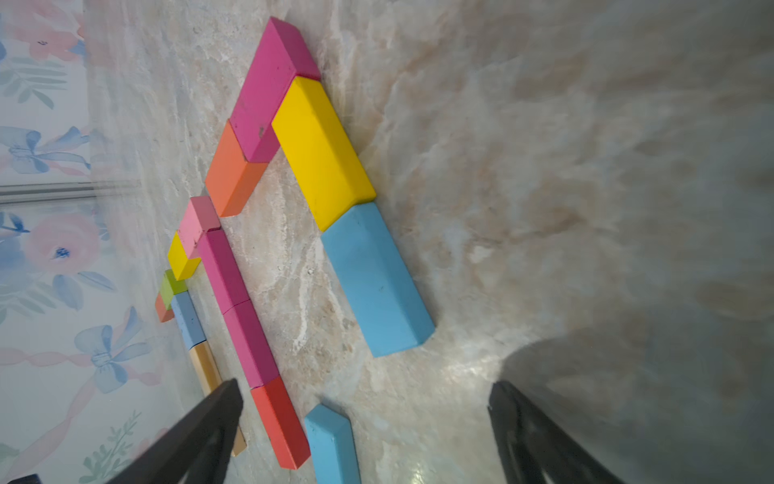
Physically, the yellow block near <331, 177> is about 59 mm in length.
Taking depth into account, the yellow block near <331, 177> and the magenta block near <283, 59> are 55 mm apart.
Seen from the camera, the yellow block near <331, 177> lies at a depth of 117 mm.
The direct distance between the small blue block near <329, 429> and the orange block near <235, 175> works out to 155 mm.
